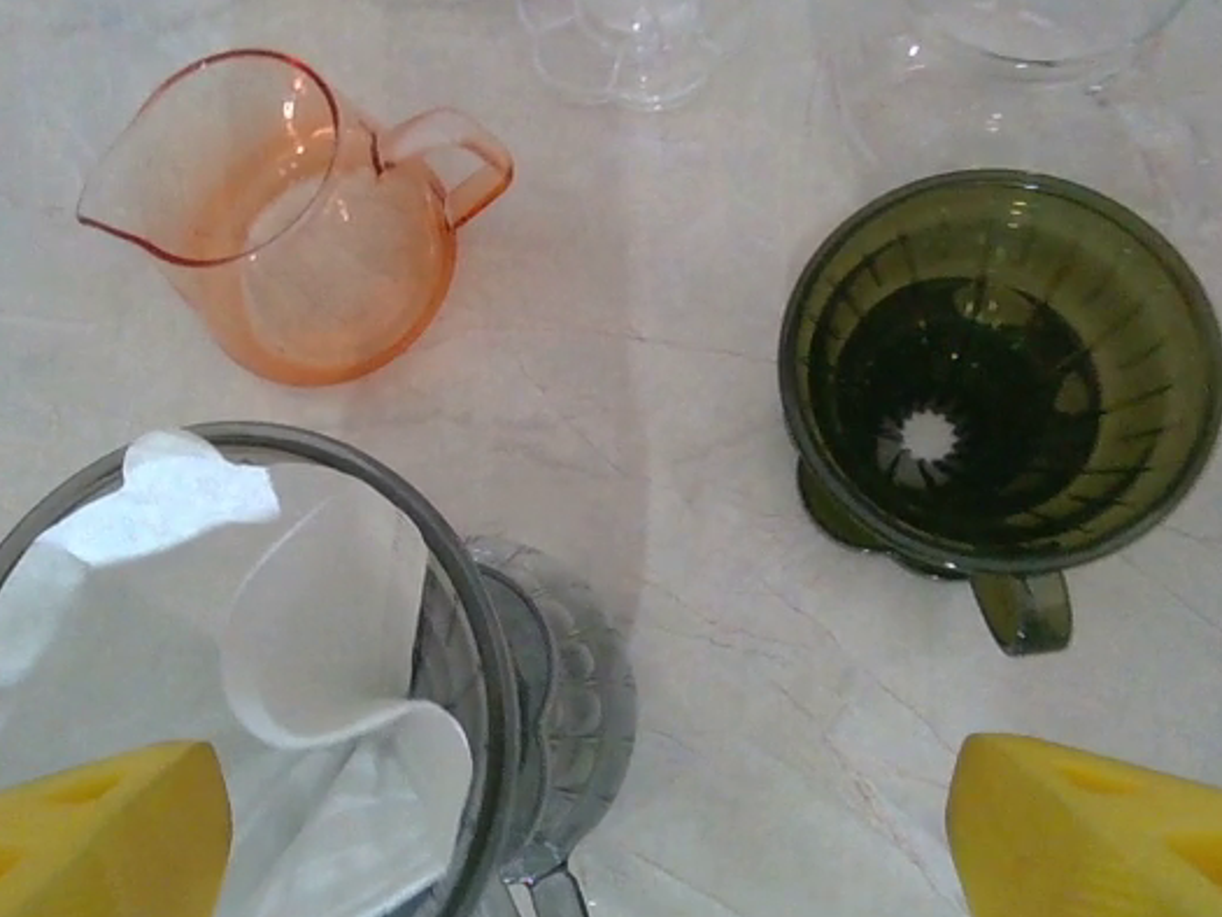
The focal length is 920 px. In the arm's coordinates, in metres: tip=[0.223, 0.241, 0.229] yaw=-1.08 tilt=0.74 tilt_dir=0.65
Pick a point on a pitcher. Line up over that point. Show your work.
Pitcher: pixel (296, 219)
Going straight down, the gripper lands at: (676, 723)
Offset right in the image ≈ -0.143 m
Offset up in the image ≈ 0.194 m
Image right, in the arm's axes = (cos(yaw), sin(yaw)) = (cos(-1.08), sin(-1.08)) = (0.471, -0.882)
Image up, in the arm's axes = (-sin(yaw), cos(yaw)) = (0.882, 0.471)
Move = offset right × image right + offset up × image up = -0.143 × (0.471, -0.882) + 0.194 × (0.882, 0.471) = (0.104, 0.217) m
New position = tip + move = (0.223, 0.241) + (0.104, 0.217) = (0.327, 0.458) m
Length of the move = √(0.104² + 0.217²) = 0.241 m
Lined up to begin with (within 0.02 m)? 0.241 ≥ 0.02, so no
